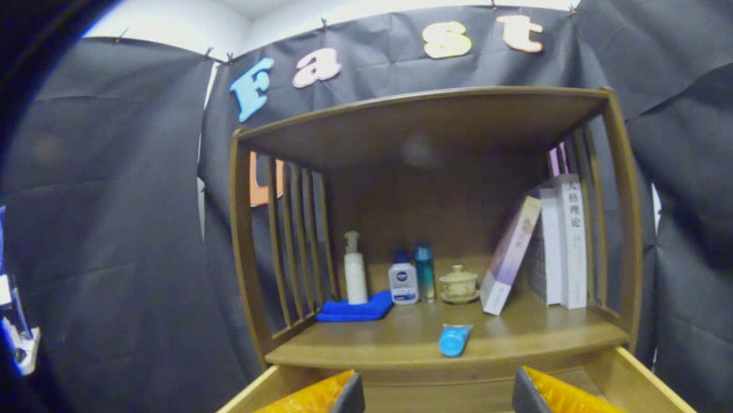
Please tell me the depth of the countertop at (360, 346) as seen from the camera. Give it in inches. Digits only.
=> 16.0
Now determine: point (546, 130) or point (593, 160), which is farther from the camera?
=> point (546, 130)
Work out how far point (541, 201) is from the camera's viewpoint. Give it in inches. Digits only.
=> 17.9
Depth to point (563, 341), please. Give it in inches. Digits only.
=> 11.5
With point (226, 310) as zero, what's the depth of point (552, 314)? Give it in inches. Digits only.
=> -28.6
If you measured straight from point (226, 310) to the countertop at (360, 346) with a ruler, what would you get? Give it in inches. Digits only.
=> 38.3
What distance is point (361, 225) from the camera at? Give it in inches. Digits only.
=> 28.2
